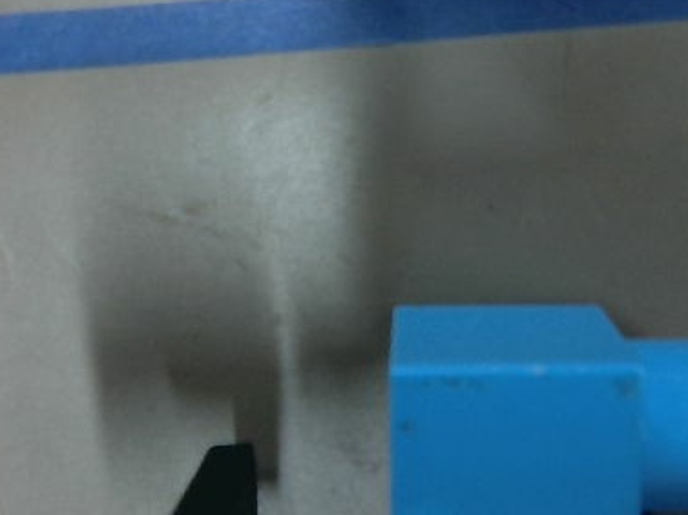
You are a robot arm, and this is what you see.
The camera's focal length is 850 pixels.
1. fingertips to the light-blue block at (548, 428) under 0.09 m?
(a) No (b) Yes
b
